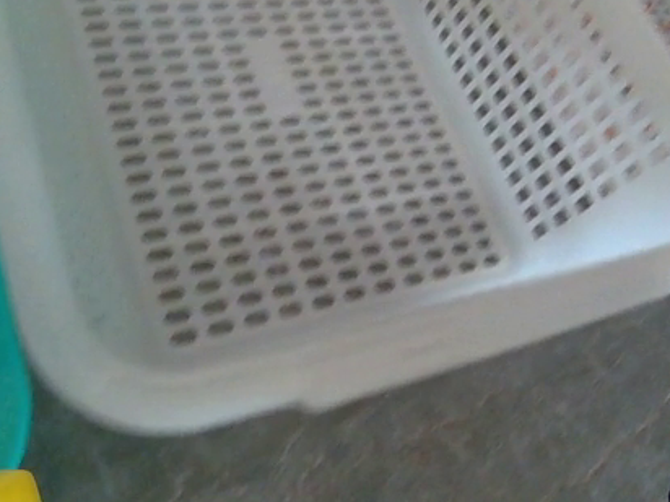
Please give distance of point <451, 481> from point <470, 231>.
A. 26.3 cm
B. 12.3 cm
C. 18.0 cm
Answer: B. 12.3 cm
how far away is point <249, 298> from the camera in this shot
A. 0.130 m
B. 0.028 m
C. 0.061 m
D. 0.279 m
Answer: D. 0.279 m
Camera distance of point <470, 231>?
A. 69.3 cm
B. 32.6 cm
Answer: B. 32.6 cm
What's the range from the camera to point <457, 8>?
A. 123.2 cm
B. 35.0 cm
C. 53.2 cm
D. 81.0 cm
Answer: B. 35.0 cm
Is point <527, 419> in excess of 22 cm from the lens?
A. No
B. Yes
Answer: B. Yes
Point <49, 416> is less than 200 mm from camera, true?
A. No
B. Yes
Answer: A. No
